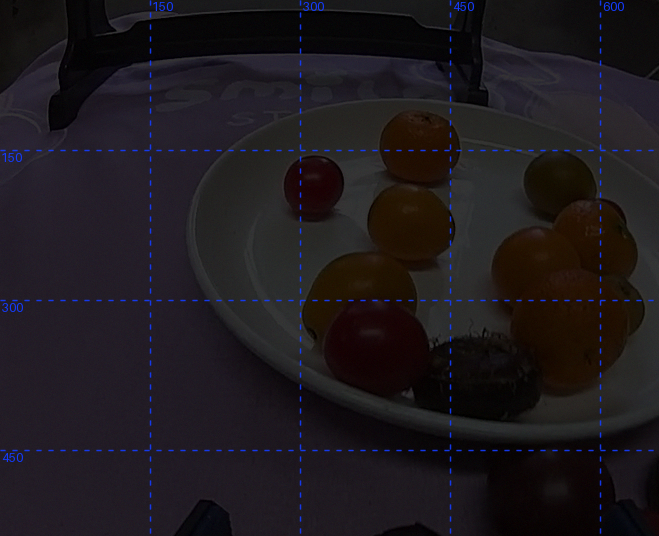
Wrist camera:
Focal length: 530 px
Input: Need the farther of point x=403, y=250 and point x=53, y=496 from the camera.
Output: point x=403, y=250
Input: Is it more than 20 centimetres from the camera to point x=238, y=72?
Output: yes
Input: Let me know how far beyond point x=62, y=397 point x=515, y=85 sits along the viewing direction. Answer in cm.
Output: 27.3
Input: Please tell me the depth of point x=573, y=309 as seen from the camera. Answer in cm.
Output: 16.5
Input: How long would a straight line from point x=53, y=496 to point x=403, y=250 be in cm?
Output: 17.1
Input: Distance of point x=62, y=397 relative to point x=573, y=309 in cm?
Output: 19.2
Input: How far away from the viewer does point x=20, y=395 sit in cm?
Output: 18.3
